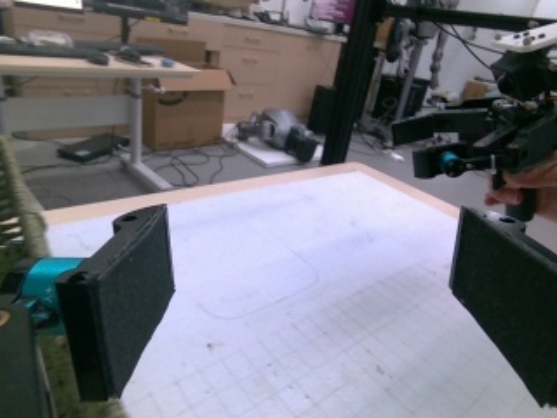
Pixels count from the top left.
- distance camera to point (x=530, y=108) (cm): 29
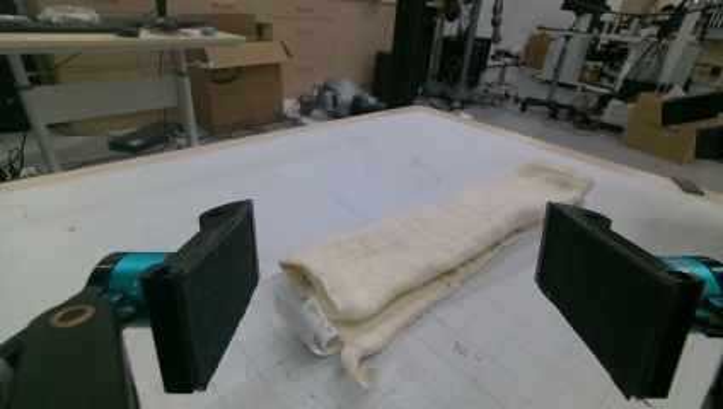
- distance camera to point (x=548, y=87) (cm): 380
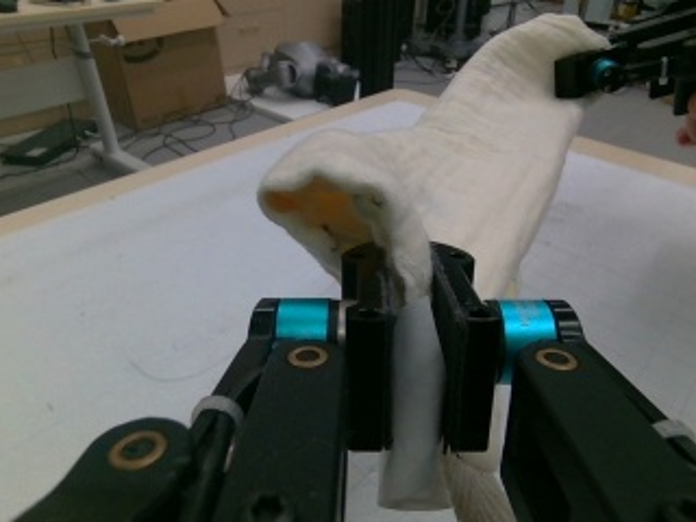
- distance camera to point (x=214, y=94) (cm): 248
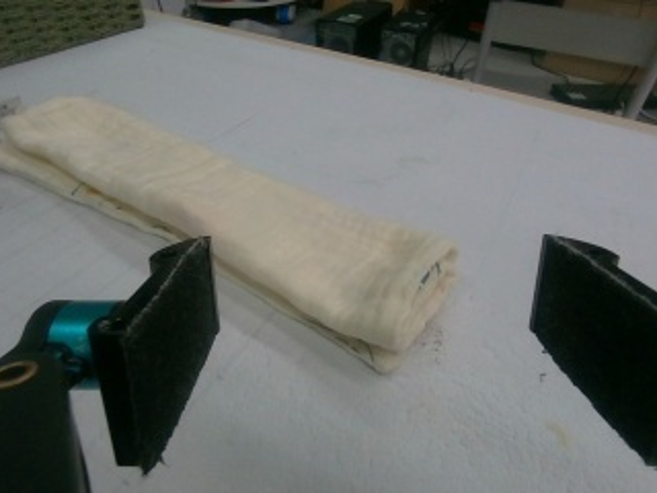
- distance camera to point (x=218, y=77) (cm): 42
